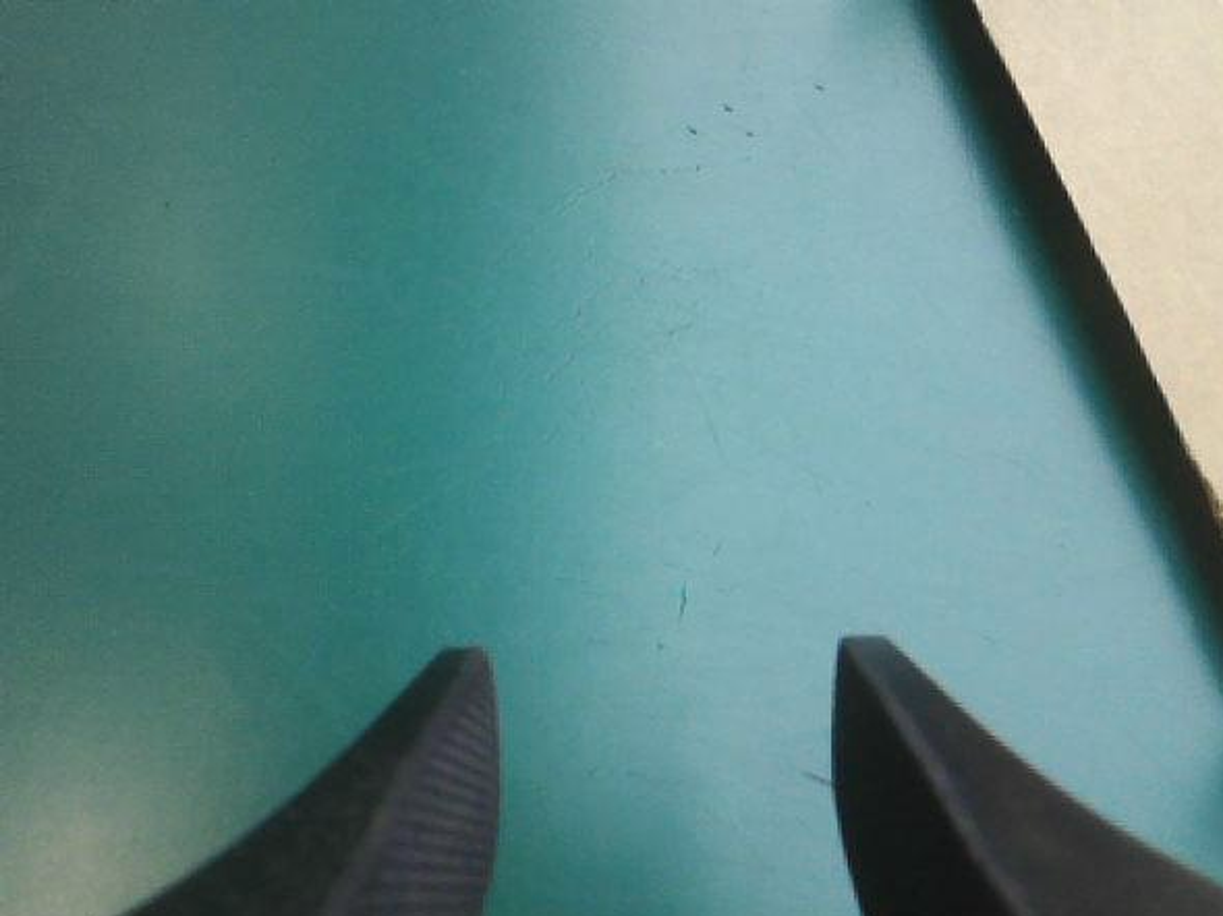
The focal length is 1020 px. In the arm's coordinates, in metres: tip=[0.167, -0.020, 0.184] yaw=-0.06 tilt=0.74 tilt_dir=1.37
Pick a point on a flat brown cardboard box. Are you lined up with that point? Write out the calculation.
Flat brown cardboard box: pixel (1203, 206)
Going straight down, the gripper lands at: (603, 775)
Gap right in the picture: about 0.173 m
Gap up in the picture: about 0.154 m
Picture right, in the arm's axes = (cos(yaw), sin(yaw)) = (cos(-0.06), sin(-0.06)) = (0.998, -0.060)
Picture up, in the arm's axes = (-sin(yaw), cos(yaw)) = (0.060, 0.998)
Move = gap right * picture right + gap up * picture up = 0.173 * (0.998, -0.060) + 0.154 * (0.060, 0.998) = (0.182, 0.143) m
Target = tip + move = (0.167, -0.020) + (0.182, 0.143) = (0.349, 0.123) m
Length of the move = sqrt(0.182^2 + 0.143^2) = 0.231 m
Lined up (within 0.02 m)? 0.231 >= 0.02, so no
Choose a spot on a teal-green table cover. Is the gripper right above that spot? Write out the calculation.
Teal-green table cover: pixel (519, 309)
Going straight down, the gripper lands at: (603, 775)
Gap right in the picture: about -0.022 m
Gap up in the picture: about 0.118 m
Picture right, in the arm's axes = (cos(yaw), sin(yaw)) = (cos(-0.06), sin(-0.06)) = (0.998, -0.060)
Picture up, in the arm's axes = (-sin(yaw), cos(yaw)) = (0.060, 0.998)
Move = gap right * picture right + gap up * picture up = -0.022 * (0.998, -0.060) + 0.118 * (0.060, 0.998) = (-0.015, 0.119) m
Target = tip + move = (0.167, -0.020) + (-0.015, 0.119) = (0.152, 0.099) m
Length of the move = sqrt((-0.015)^2 + 0.119^2) = 0.120 m
Lined up (within 0.02 m)? 0.120 >= 0.02, so no
